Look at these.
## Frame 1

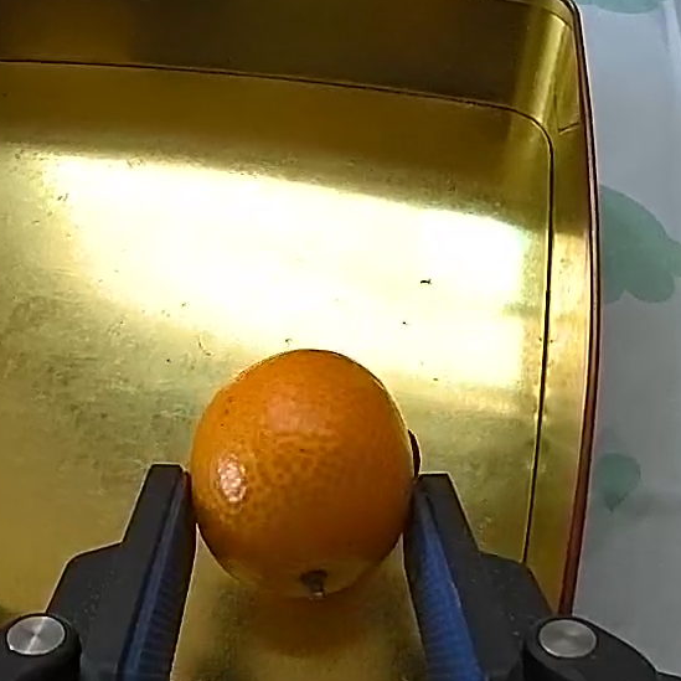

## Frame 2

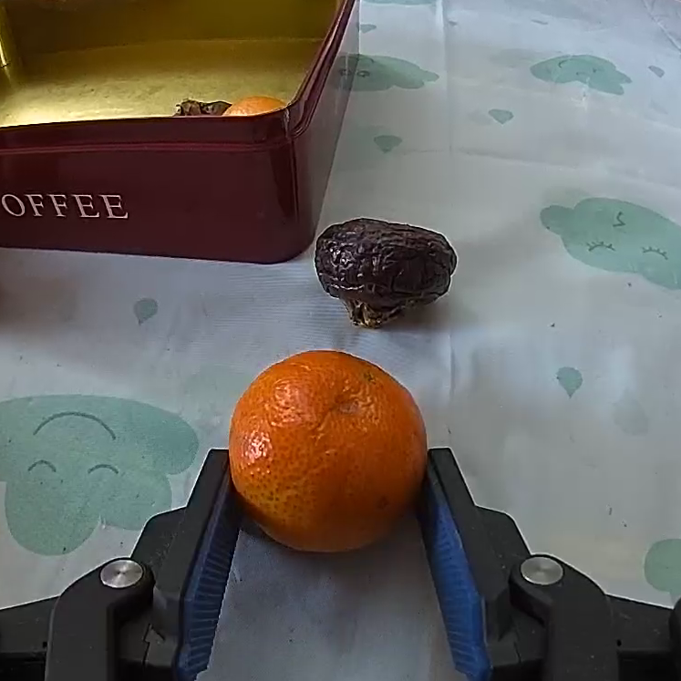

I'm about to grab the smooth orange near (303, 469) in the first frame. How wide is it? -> I'd estimate 1.3 inches.
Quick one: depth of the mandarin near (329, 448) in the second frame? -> Estimated at 3.9 inches.
